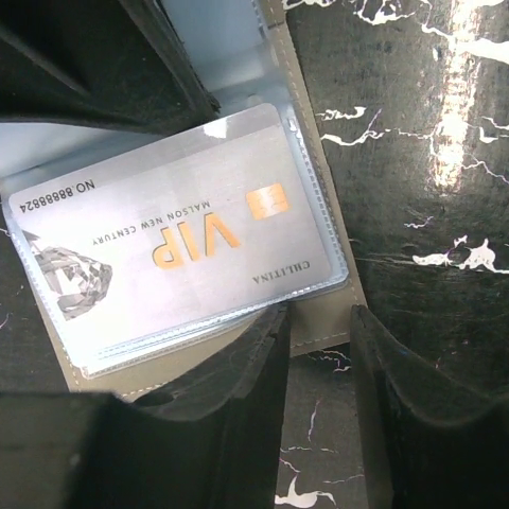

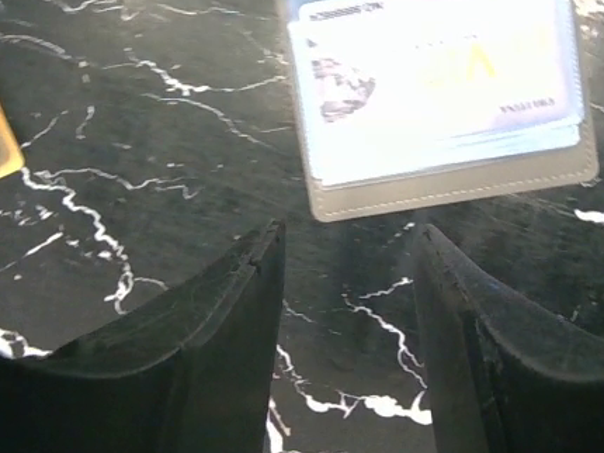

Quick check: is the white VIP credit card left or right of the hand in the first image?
left

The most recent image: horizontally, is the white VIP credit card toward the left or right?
right

